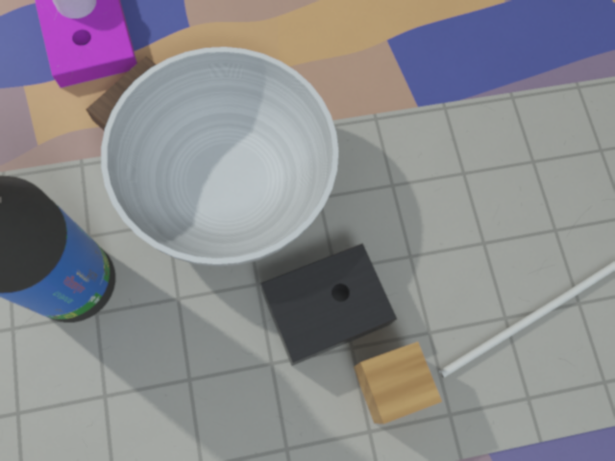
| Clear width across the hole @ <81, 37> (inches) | 0.5 |
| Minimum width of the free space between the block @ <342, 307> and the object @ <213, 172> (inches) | 0.5 |
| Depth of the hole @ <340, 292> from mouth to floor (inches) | 0.5 |
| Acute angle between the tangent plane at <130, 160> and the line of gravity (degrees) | 30 |
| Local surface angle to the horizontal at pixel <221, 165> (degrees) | 0 |
